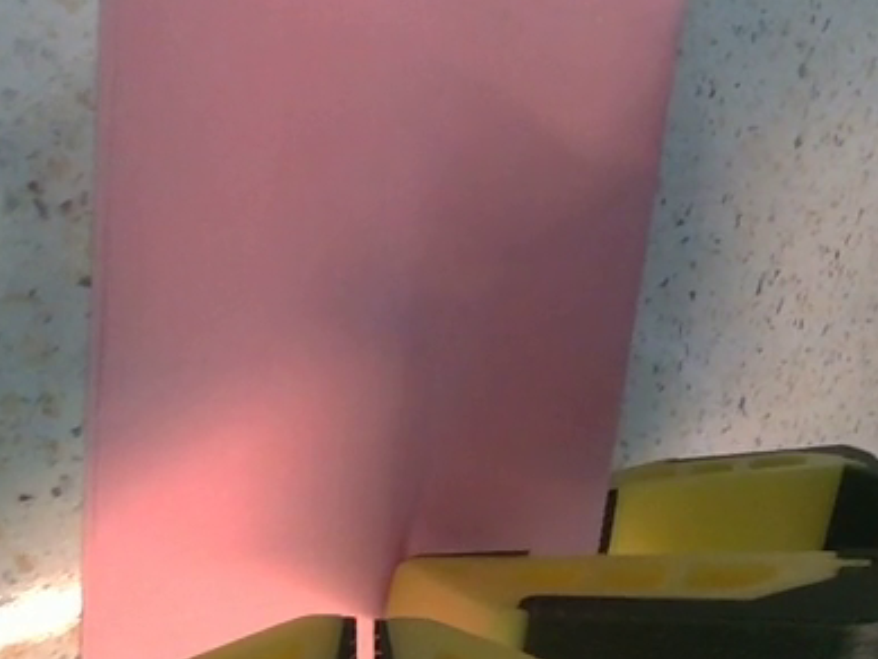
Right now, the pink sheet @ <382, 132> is 7.1 centimeters from the gripper tips.
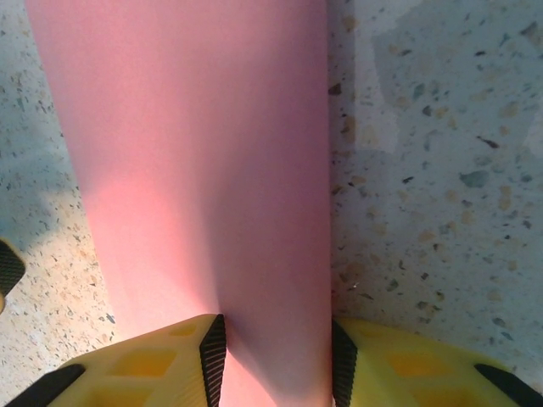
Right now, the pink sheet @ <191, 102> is 6.5 centimeters from the gripper tips.
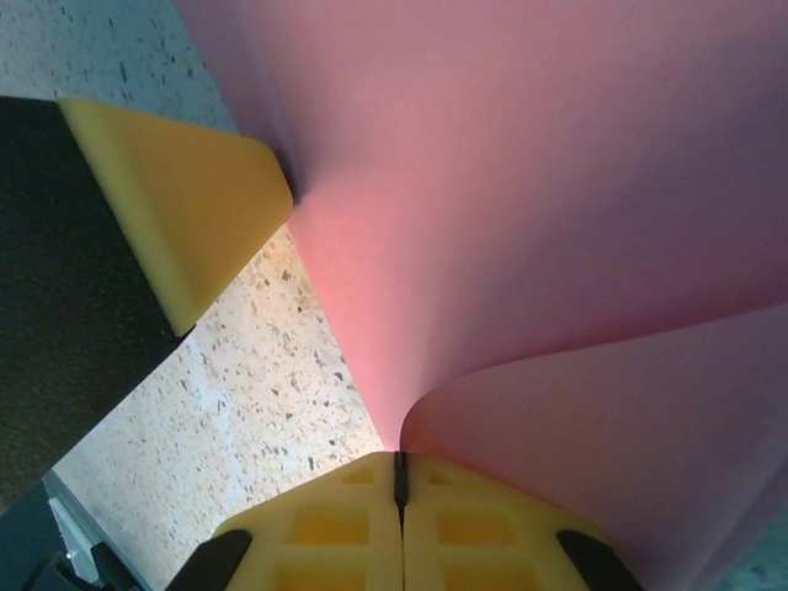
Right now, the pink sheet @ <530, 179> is 6.0 centimeters from the gripper tips.
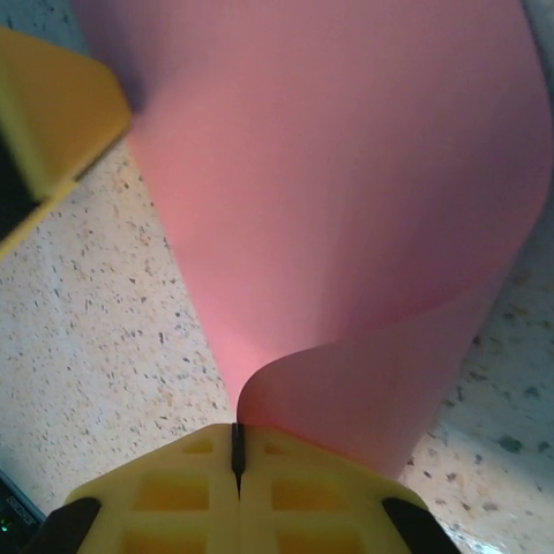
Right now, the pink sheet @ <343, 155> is 6.3 centimeters from the gripper tips.
